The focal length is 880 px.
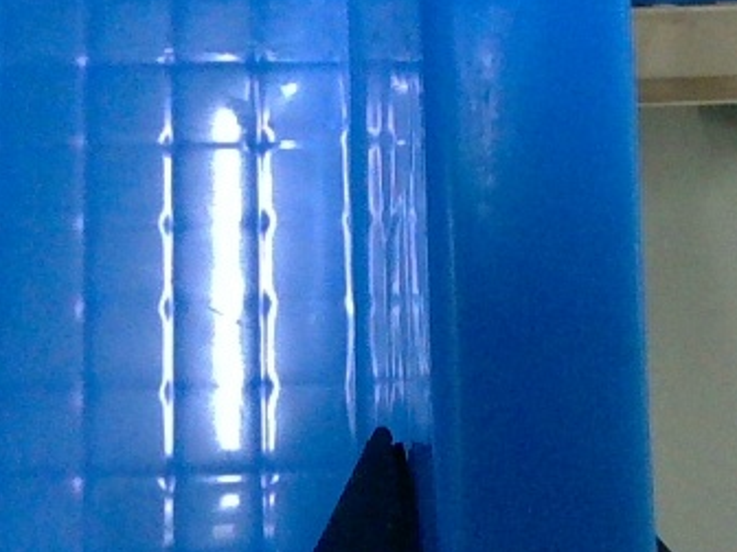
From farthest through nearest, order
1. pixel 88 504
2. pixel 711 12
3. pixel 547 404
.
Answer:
1. pixel 711 12
2. pixel 88 504
3. pixel 547 404

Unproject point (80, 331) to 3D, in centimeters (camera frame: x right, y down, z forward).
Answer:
(-7.0, 1.4, 21.7)

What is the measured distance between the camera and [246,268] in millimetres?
225

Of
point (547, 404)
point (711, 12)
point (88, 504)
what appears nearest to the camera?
point (547, 404)

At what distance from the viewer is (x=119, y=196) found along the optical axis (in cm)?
22.4

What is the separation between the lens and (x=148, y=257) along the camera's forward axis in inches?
8.76

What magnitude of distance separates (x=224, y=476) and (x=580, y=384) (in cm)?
16.4

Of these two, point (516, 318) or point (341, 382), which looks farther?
point (341, 382)

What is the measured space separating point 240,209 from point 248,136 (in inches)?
0.76

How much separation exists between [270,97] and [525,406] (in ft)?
0.58

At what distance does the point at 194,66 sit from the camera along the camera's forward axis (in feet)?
0.76

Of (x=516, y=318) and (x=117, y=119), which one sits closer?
(x=516, y=318)

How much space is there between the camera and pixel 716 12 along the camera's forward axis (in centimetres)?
63.8

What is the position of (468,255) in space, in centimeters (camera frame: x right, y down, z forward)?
(0.8, -0.2, 6.6)

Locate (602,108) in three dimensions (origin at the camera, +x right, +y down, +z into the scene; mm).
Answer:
(18, -13, 67)

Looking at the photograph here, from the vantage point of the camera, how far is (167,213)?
225 millimetres

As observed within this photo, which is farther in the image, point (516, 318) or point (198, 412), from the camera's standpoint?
point (198, 412)

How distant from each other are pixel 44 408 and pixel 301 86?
4.04 inches

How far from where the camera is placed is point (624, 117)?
0.07 meters

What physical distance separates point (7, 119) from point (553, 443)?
0.20 m

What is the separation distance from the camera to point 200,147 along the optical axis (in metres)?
0.23

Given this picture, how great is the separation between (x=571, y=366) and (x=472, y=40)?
1.04 inches

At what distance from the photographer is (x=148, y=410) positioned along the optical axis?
8.53 inches
